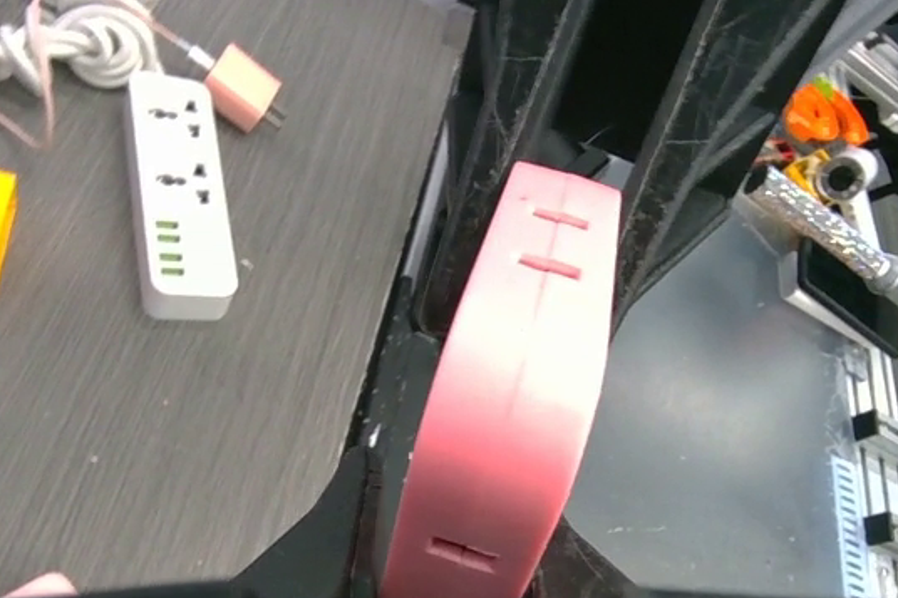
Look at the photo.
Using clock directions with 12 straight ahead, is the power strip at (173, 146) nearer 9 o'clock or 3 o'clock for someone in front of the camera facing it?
3 o'clock
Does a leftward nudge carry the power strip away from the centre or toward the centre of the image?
Away from the centre
